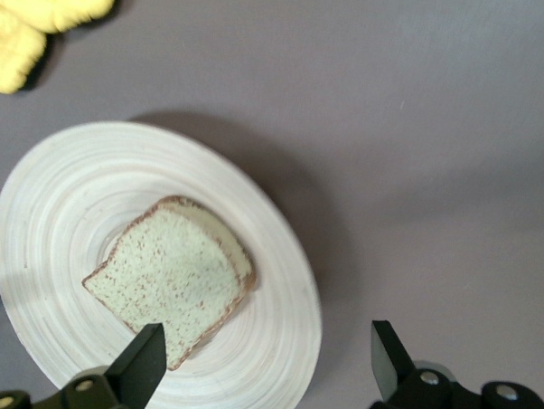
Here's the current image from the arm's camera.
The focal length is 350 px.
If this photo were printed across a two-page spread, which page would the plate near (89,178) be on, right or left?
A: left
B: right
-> A: left
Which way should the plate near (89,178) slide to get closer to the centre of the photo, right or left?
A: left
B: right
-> B: right
